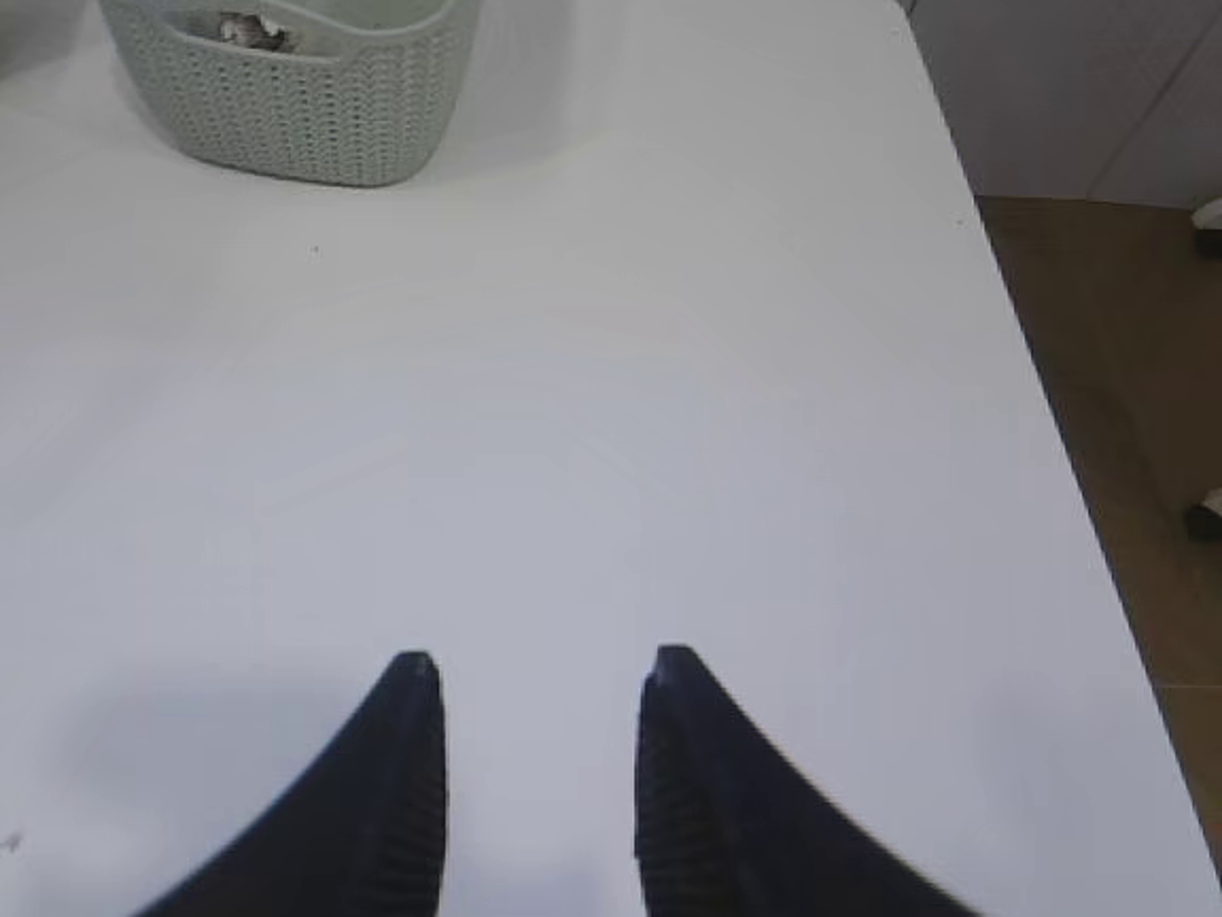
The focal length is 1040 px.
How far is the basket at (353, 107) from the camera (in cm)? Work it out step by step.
Real span ≈ 13.2 cm
Edges: (141, 89), (457, 89)
Span in pixels = 457 − 141 = 316 px
Depth = focal length × real span ÷ span in pixels = 1040 × 13.2 ÷ 316 = 43.4 cm
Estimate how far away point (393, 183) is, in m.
0.485
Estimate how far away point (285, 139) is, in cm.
44.9
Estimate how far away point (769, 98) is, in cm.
55.1
